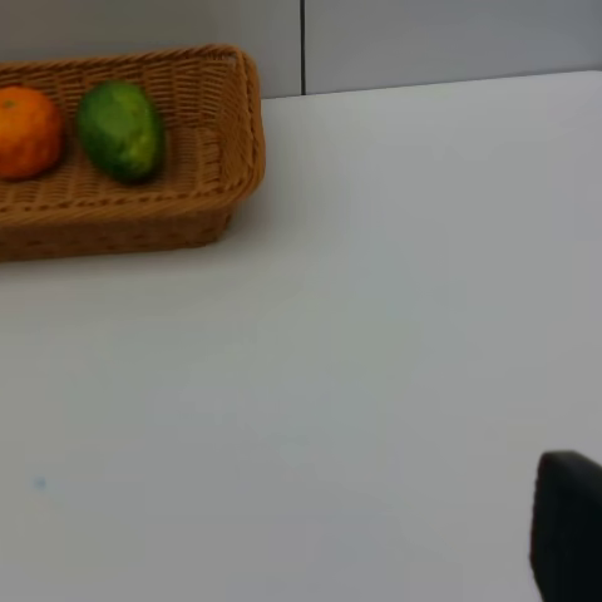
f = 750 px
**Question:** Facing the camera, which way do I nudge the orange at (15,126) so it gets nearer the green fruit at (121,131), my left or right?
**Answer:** left

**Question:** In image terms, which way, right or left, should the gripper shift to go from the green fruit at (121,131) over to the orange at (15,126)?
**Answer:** left

